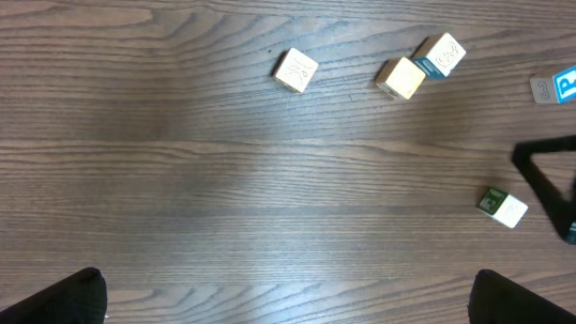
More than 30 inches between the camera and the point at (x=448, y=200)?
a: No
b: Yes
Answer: a
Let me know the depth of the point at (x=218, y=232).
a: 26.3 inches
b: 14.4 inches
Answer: b
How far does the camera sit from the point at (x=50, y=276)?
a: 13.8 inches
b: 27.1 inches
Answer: a
